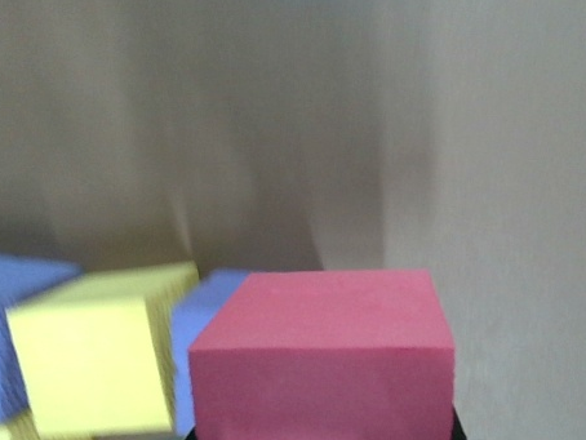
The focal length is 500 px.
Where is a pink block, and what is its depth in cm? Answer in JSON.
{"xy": [324, 369], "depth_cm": 11.0}
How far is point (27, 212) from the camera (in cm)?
26.4
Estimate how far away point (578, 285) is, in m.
0.256
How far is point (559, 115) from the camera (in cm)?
24.1
